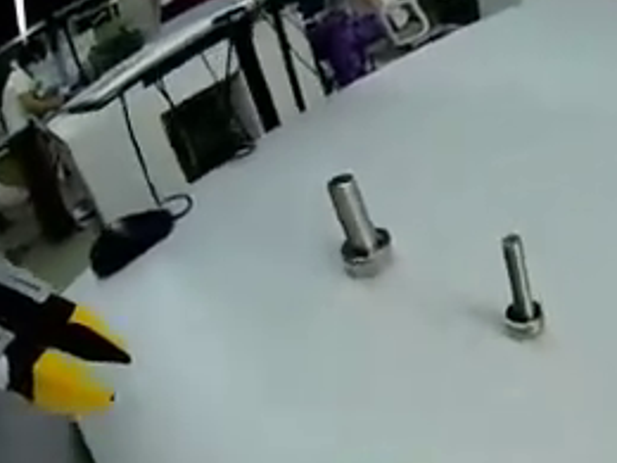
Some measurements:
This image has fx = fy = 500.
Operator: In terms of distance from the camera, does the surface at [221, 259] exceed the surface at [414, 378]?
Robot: Yep
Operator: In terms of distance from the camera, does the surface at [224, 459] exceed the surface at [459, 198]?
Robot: Nope
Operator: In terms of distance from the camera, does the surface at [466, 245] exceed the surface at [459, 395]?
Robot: Yep
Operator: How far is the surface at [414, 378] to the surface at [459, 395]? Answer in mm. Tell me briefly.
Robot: It comes to 29 millimetres.
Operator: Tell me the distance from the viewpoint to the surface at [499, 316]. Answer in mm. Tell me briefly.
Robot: 261 millimetres, roughly.
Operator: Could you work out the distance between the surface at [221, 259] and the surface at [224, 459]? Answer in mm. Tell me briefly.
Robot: I'd say 217 millimetres.
